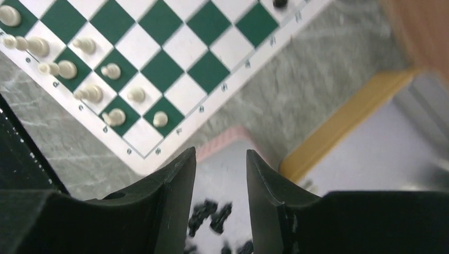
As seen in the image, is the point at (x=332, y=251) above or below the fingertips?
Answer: below
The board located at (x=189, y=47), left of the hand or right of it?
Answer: left
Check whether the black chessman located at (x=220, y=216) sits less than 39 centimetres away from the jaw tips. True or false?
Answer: true
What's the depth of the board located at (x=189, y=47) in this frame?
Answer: approx. 25.4 centimetres
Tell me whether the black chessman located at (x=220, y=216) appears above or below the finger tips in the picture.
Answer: below
